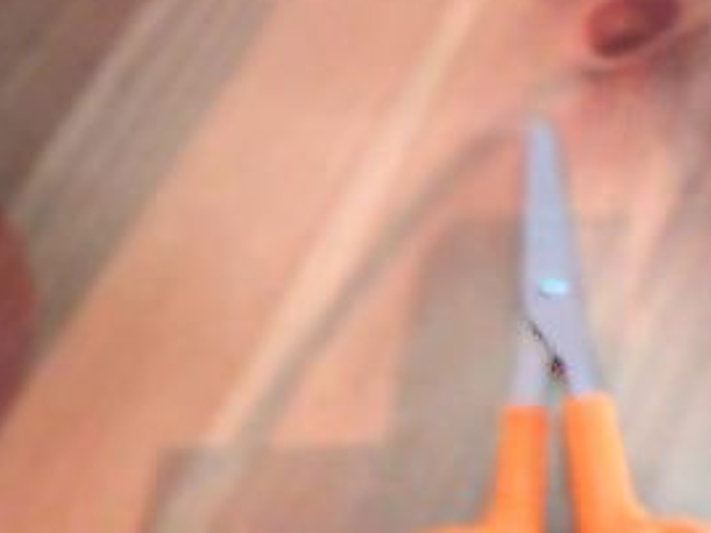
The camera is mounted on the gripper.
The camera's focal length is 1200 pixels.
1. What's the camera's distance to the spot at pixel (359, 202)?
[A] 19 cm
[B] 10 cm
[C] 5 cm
[A]
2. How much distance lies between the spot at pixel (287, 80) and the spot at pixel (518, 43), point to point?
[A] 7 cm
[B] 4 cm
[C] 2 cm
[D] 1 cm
[B]
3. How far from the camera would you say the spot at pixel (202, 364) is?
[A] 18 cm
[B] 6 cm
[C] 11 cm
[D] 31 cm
[A]
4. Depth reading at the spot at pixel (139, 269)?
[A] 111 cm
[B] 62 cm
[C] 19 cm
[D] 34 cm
[C]
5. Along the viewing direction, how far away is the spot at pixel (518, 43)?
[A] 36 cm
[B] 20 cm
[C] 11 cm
[B]
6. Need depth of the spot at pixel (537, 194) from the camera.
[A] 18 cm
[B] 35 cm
[A]
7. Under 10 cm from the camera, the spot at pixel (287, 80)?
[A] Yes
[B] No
[B]
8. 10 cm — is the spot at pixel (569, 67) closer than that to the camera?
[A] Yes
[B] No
[B]
